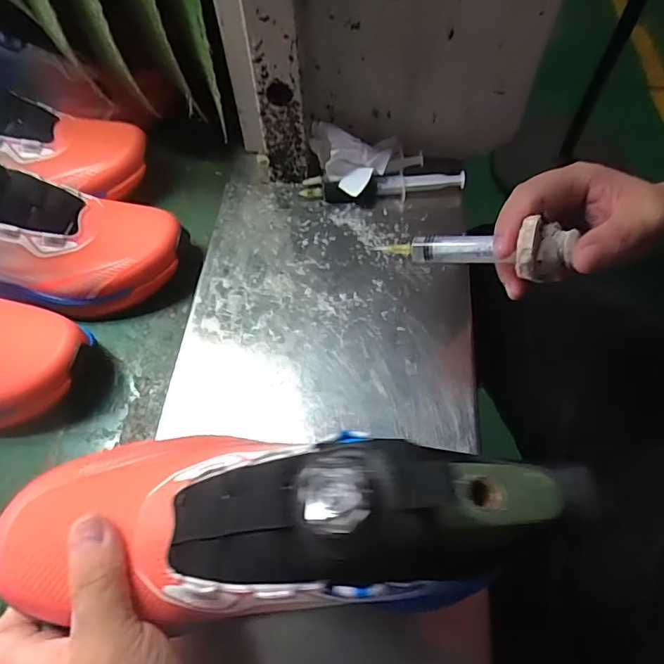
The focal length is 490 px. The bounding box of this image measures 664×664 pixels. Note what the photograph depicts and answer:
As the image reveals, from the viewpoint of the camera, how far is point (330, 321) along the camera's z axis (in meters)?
0.409

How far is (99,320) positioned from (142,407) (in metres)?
0.105

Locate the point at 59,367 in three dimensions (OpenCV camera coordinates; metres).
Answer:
(-0.211, 0.028, 0.377)

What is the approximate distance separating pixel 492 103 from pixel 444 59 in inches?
2.60

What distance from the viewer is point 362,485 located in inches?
7.07

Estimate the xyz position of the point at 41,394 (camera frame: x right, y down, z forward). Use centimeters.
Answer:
(-22.4, 4.8, 37.4)

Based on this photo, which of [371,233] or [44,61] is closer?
[371,233]

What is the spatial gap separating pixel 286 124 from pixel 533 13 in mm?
218

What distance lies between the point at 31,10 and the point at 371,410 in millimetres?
454

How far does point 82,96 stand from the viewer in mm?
545

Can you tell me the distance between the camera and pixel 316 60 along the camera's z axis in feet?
1.409

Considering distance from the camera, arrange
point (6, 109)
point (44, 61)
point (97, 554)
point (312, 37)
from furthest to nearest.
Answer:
1. point (44, 61)
2. point (6, 109)
3. point (312, 37)
4. point (97, 554)

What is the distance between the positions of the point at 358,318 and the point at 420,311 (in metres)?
0.053

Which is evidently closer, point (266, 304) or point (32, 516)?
point (32, 516)

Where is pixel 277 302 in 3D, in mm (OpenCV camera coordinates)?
(-47, -25, 419)

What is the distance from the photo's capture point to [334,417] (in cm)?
36.5

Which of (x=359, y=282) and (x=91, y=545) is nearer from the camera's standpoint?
(x=91, y=545)

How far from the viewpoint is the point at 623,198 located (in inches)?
11.27

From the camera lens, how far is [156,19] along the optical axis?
412mm

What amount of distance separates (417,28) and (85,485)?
0.430m

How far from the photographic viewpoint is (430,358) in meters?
0.390

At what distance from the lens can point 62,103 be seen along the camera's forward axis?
0.555 metres

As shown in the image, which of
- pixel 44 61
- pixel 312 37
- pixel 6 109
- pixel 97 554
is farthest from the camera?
pixel 44 61
